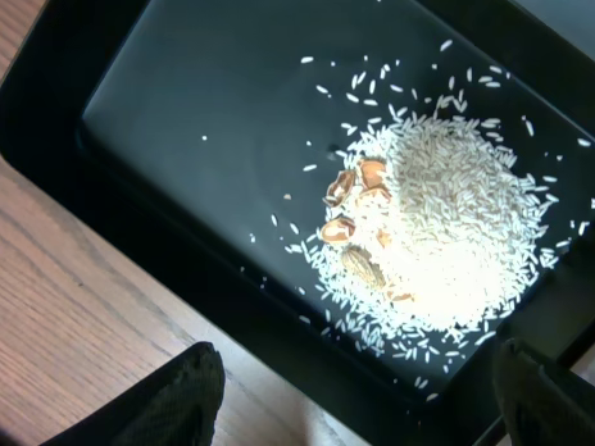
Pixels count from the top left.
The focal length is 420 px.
Q: how much further does the gripper need to advance to be level with the black tray at pixel [207, 78]
Answer in inches. Roughly is fine.
A: Roughly 6 inches
Q: Verify: TCP axis passes within 2 inches of the black tray at pixel [207, 78]. Yes or no?
A: No
